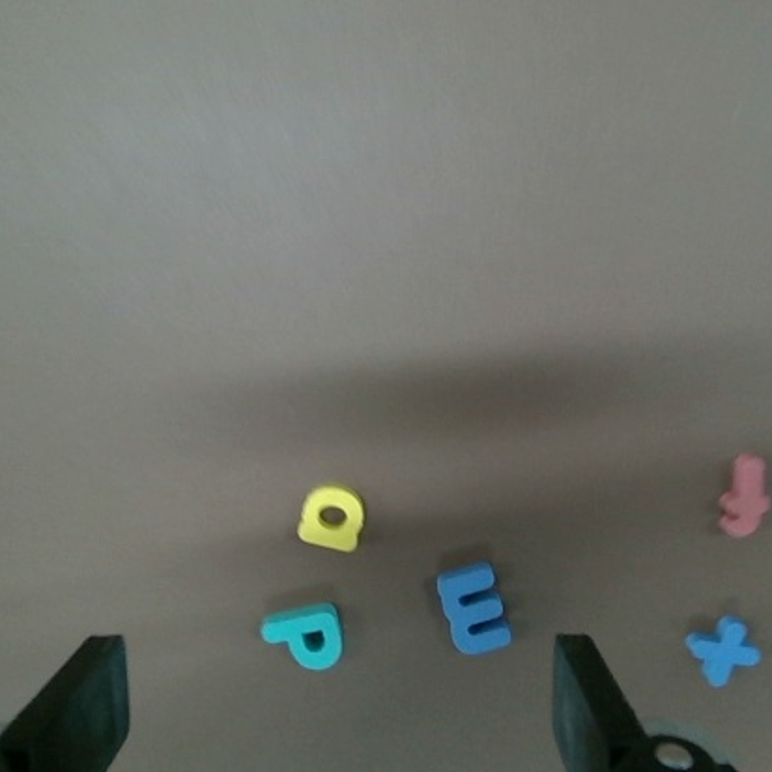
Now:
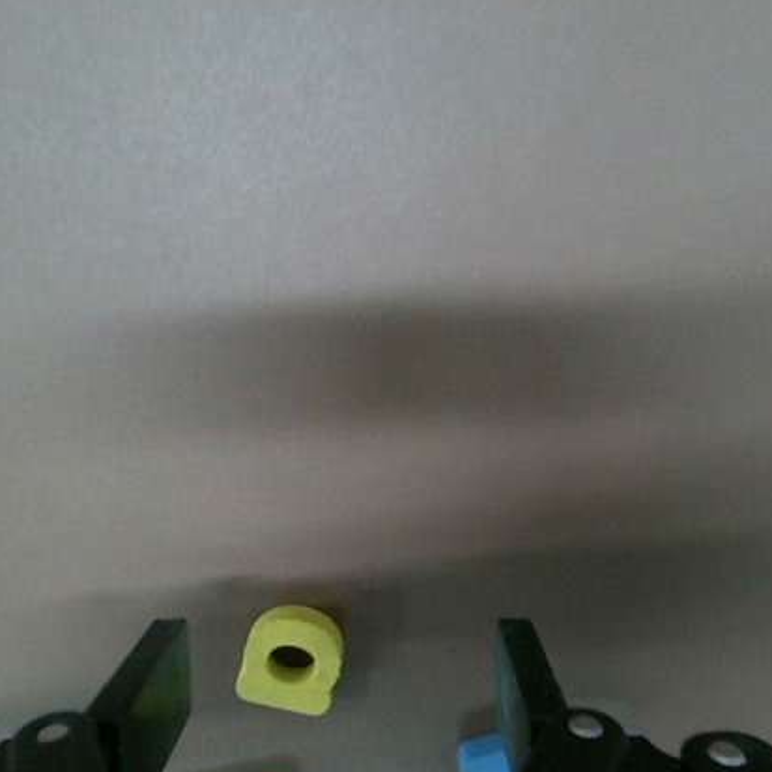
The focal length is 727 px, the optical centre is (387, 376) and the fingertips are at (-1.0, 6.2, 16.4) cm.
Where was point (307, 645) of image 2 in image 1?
[342, 505]
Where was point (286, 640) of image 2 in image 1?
[330, 502]
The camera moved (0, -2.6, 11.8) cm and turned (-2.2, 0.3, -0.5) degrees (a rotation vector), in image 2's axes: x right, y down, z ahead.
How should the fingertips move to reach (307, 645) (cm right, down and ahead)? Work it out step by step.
Same point in image 1: (342, 505)
Lens distortion: small
Corrected for the turn = (342, 505) rotated by (2.2, -0.3, 0.5) degrees = (337, 476)
Parallax in y = 476 − 645 = -169 px
Pixels from centre = 476 − 376 = 100 px
Depth = (focal length × move down − pixels from centre × move ahead) / parallax = (727 × (-2.6) − 100 × 11.8) / (-169) = (-1890.2 − 1180) / (-169) = -3070.2 / (-169) = 18.2 cm
Right of the camera = (x − centre x) × depth / focal length = (307 − 387) × 18.2 / 727 = -2.0 cm
Down from the camera = (y − centre y) × depth / focal length = (645 − 376) × 18.2 / 727 = 6.7 cm
From the fingertips = (right, down, depth) − fingertips = (-2.0, 6.7, 18.2) − (-1.0, 6.2, 16.4) = (-1.0, 0.5, 1.8) cm
If I closed now, would that point be between the fingertips? no
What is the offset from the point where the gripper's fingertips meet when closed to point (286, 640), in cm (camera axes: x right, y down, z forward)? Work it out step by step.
Same point in image 1: (330, 502)
Lens distortion: small
Corrected for the turn = (330, 502) rotated by (2.2, -0.3, 0.5) degrees = (326, 473)
Parallax in y = 473 − 640 = -167 px
Pixels from centre = 473 − 376 = 97 px
Depth = (focal length × move down − pixels from centre × move ahead) / parallax = (727 × (-2.6) − 97 × 11.8) / (-167) = (-1890.2 − 1144.6) / (-167) = -3034.8 / (-167) = 18.2 cm
Right of the camera = (x − centre x) × depth / focal length = (286 − 387) × 18.2 / 727 = -2.5 cm
Down from the camera = (y − centre y) × depth / focal length = (640 − 376) × 18.2 / 727 = 6.6 cm
From the fingertips = (right, down, depth) − fingertips = (-2.5, 6.6, 18.2) − (-1.0, 6.2, 16.4) = (-1.5, 0.4, 1.8) cm
If I closed now, would that point be between the fingertips? no
